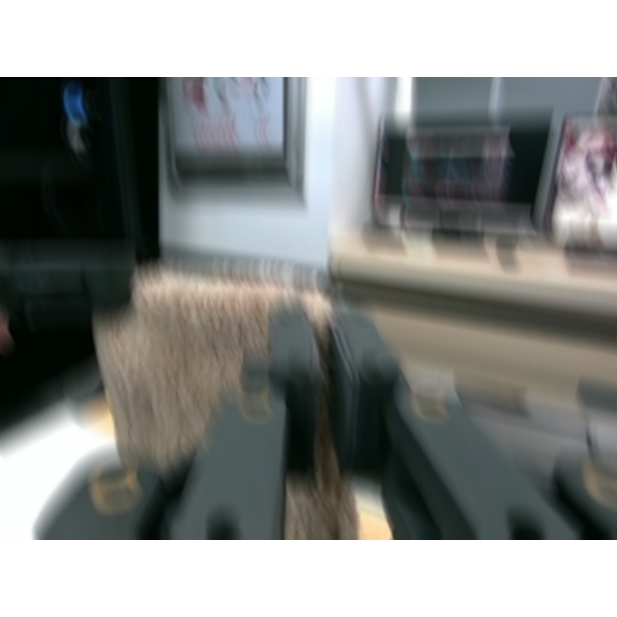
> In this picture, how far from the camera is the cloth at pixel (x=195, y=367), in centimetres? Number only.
16
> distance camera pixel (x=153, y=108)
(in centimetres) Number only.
142
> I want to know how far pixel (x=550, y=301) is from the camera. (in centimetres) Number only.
122
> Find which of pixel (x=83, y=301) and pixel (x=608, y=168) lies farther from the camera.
pixel (x=608, y=168)
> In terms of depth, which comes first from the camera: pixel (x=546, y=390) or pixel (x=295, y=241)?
pixel (x=546, y=390)
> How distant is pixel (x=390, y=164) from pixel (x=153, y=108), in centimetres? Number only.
93
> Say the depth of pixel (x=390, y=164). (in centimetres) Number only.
173
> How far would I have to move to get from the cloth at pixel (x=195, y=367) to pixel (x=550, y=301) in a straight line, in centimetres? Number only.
129
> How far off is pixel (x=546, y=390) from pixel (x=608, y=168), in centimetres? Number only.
72
